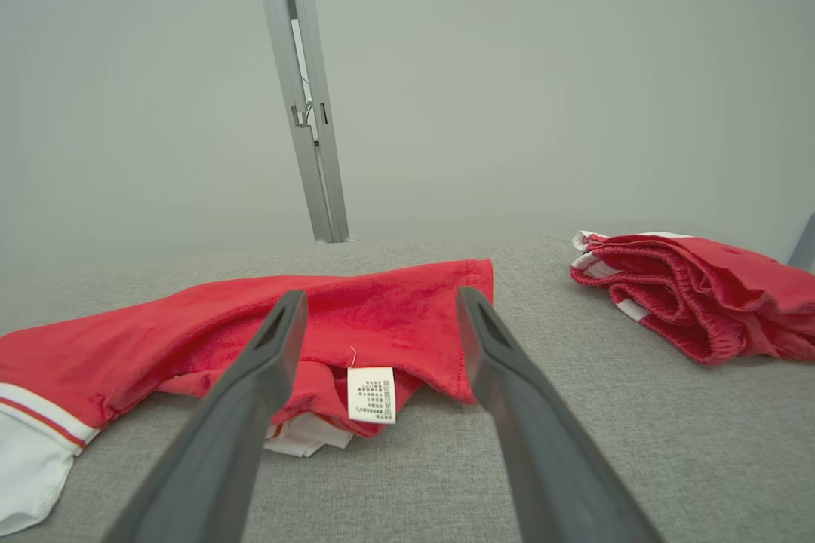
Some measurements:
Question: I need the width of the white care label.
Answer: 2.5 cm.

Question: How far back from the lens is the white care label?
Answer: 20.0 cm.

